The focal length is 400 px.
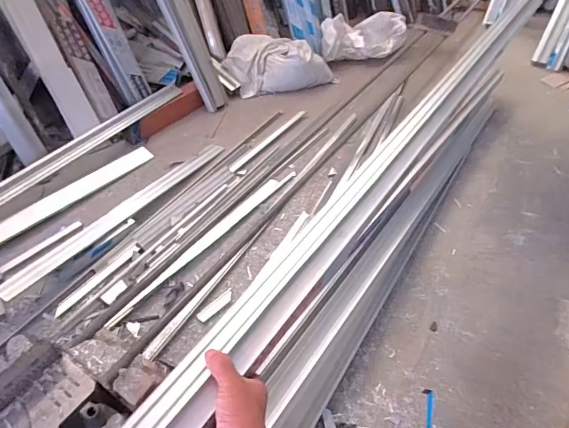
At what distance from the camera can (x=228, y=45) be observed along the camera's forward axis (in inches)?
69.13

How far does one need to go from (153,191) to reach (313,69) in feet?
3.021

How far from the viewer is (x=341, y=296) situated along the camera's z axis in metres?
0.889

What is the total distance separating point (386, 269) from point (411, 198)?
0.863 ft

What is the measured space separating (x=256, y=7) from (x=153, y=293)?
1428mm

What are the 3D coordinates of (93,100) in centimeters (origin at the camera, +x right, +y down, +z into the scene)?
(-68.4, -40.8, 144.1)

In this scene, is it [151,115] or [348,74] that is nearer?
[151,115]

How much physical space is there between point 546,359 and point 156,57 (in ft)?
5.697

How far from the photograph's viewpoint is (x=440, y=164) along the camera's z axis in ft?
4.255

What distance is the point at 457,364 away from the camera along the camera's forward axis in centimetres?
89.1

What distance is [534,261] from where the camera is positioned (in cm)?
108.7

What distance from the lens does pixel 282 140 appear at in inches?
58.47

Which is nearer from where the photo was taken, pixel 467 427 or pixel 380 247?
pixel 467 427

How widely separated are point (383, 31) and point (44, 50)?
1532mm

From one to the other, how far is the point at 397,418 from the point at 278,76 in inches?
54.31

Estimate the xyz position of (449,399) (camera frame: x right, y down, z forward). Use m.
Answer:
(0.349, 0.392, 0.839)

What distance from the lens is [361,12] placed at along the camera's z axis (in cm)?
240.1

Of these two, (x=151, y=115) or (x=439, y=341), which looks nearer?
(x=439, y=341)

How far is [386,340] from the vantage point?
937 millimetres

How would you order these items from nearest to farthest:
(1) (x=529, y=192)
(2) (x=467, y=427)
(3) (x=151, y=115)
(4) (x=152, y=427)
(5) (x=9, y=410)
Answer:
(4) (x=152, y=427), (5) (x=9, y=410), (2) (x=467, y=427), (1) (x=529, y=192), (3) (x=151, y=115)

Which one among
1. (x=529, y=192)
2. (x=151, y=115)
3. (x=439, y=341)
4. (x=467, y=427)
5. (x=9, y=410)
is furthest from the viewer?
(x=151, y=115)

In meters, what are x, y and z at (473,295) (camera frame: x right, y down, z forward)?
(0.490, 0.211, 1.030)

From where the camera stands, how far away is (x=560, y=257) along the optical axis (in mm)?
1104
